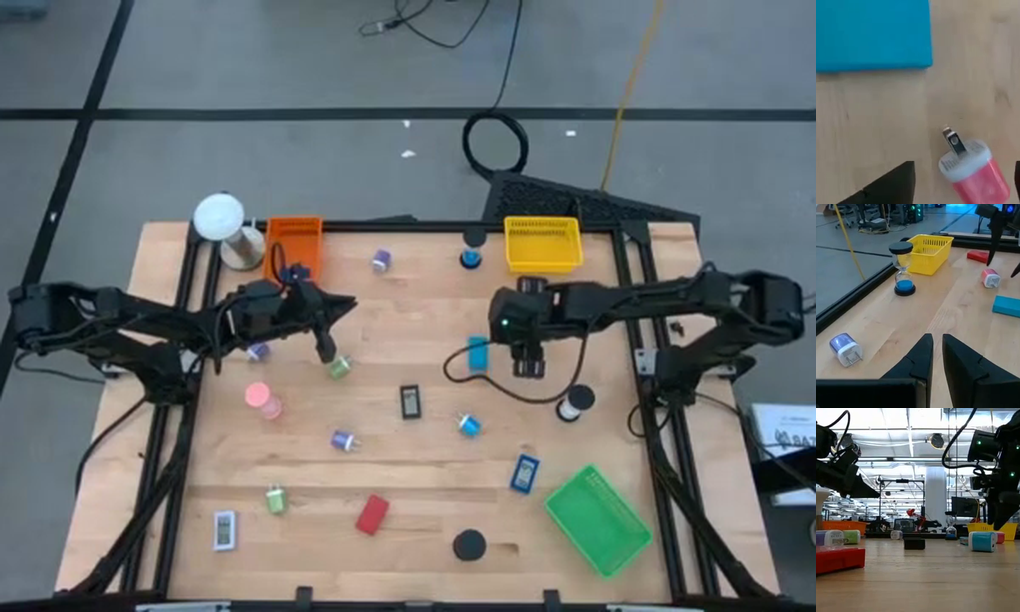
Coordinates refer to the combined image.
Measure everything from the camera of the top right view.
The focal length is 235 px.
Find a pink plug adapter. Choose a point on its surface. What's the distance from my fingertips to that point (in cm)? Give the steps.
Where the fingertips would meet: pixel (964, 171), depth ~ 10.9 cm
Pink plug adapter: pixel (973, 178), depth ~ 12.7 cm
Ahead = object depth - fingertip depth = 12.7 - 10.9 = 1.8 cm
Right of the fingertips ~ 0.7 cm
Down from the fingertips ~ 0.7 cm
Straight-line distance = sqrt(ahead**2 + right**2 + down**2) = sqrt(1.8**2 + 0.7**2 + 0.7**2) = 2.1 cm
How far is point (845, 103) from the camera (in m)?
0.132
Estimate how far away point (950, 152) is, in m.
0.148
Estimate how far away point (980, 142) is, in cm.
13.9
